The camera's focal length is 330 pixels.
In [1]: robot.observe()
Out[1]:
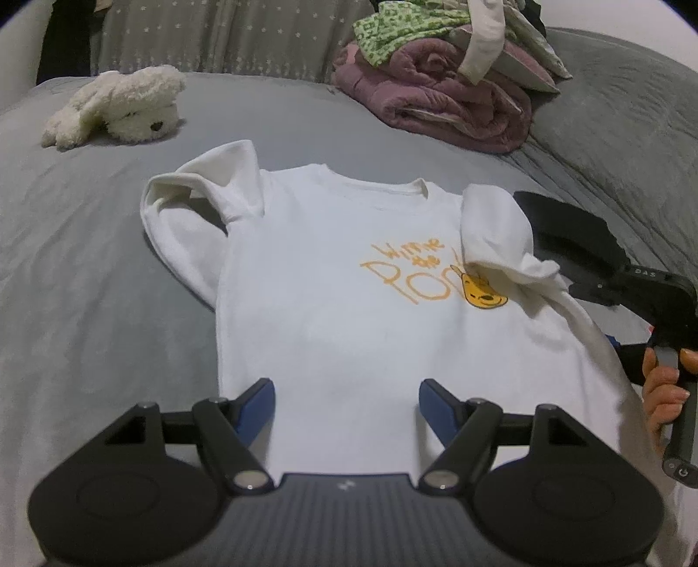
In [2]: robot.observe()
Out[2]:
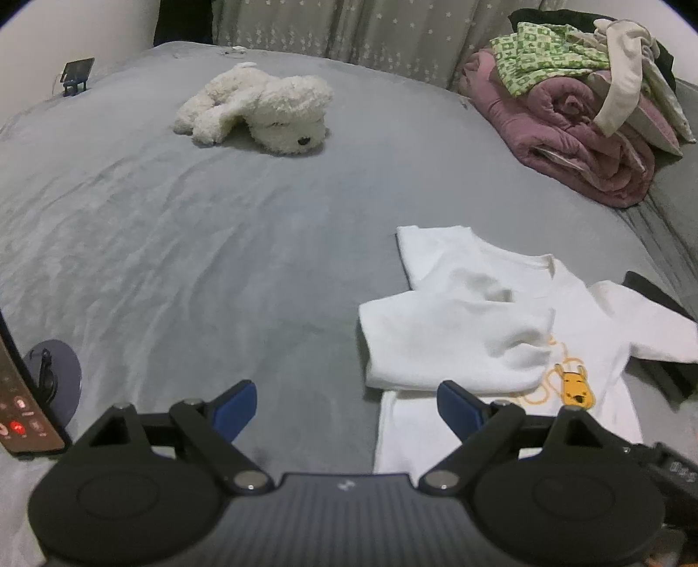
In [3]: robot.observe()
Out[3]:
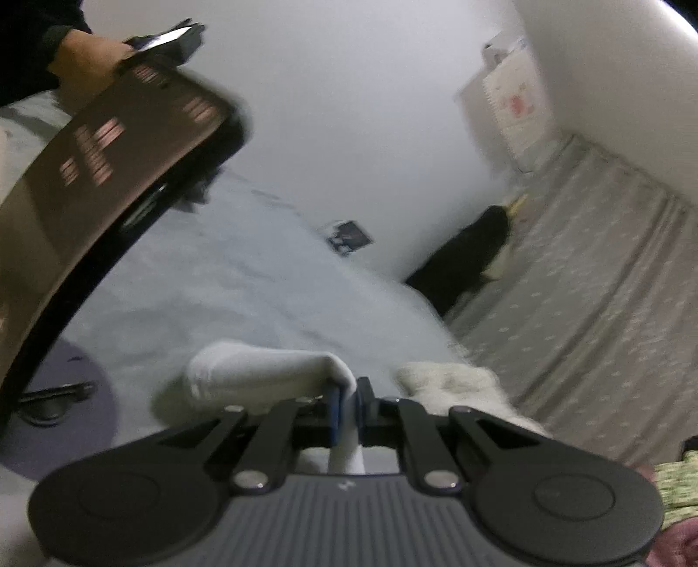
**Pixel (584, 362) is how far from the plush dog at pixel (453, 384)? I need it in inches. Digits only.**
72.9

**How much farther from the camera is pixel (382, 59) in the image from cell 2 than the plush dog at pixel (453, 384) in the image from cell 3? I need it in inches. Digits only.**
45.4

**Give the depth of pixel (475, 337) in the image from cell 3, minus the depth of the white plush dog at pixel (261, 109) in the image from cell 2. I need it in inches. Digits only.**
73.0

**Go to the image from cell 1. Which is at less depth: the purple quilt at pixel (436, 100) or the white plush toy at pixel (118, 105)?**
white plush toy

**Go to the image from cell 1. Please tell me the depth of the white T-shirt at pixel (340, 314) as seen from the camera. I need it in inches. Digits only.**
8.1

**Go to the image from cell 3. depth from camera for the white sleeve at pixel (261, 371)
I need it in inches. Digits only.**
6.1

